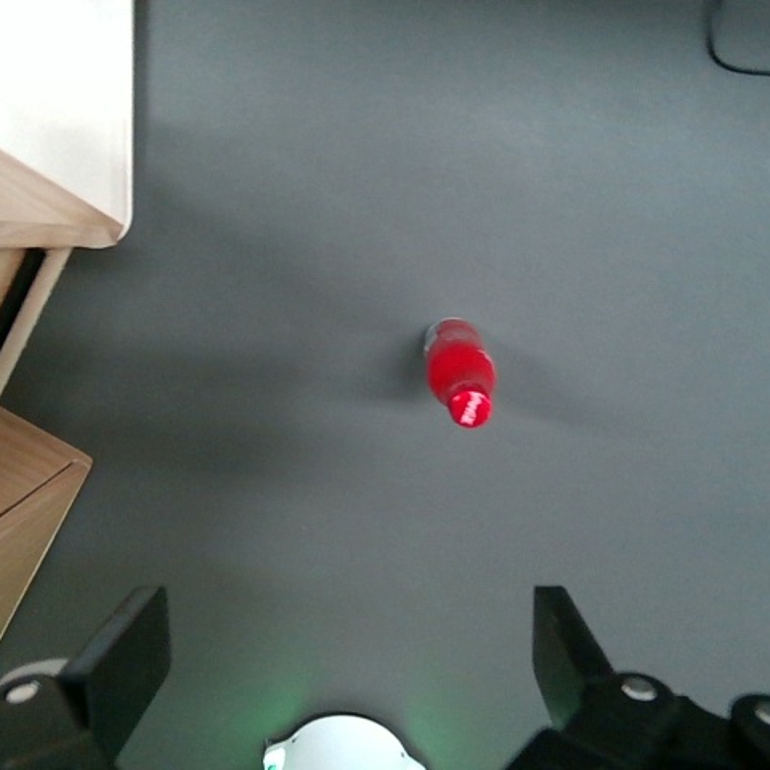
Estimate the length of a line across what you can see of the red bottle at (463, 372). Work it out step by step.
Actual size ≈ 5.1 cm
Opposite edges: (427, 372), (494, 372)
Size in the image = 494 − 427 = 67 px
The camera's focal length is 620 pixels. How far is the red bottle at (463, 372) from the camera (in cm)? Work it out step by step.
Depth = focal length × actual size / size in the image = 620 × 5.1 / 67 = 47.2 cm
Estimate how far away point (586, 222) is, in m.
0.551
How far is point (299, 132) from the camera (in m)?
0.536
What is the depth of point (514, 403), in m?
0.600
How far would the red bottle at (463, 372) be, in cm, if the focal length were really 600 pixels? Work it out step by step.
Depth = focal length × actual size / size in the image = 600 × 5.1 / 67 = 45.7 cm
